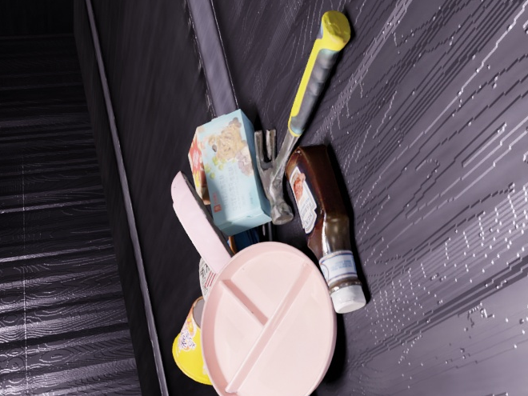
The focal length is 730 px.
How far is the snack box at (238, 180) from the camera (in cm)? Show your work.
Edges: (220, 115), (244, 231)
True span ≈ 17.1 cm
Span in the image = √((244 - 220)² + (231 - 115)²) = 118 px
Distance from the camera = focal length · true span / span in the image = 730 · 17.1 / 118 = 105.8 cm
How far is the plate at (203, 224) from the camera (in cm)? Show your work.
Edges: (171, 181), (224, 266)
True span ≈ 14.9 cm
Span in the image = √((224 - 171)² + (266 - 181)²) = 100 px
Distance from the camera = focal length · true span / span in the image = 730 · 14.9 / 100 = 108.8 cm
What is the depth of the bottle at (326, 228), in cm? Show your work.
Edges: (300, 146), (353, 311)
True span ≈ 19.9 cm
Span in the image = √((353 - 300)² + (311 - 146)²) = 173 px
Distance from the camera = focal length · true span / span in the image = 730 · 19.9 / 173 = 84.0 cm
